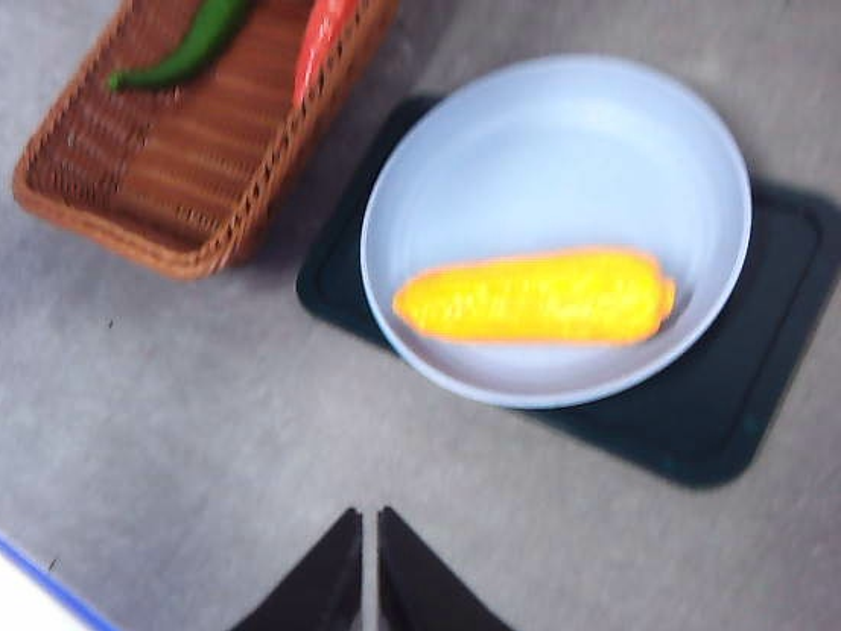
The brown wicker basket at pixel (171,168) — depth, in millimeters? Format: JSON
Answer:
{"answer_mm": 490}
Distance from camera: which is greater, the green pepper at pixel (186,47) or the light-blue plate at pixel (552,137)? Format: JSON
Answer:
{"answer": "green pepper"}
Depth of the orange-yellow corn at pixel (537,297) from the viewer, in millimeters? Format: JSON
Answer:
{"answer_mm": 333}
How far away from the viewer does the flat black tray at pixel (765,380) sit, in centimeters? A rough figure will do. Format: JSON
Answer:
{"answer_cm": 33}
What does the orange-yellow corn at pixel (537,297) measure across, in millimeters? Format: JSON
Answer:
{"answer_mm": 44}
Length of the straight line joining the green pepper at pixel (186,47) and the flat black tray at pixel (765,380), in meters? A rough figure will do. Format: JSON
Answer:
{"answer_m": 0.42}
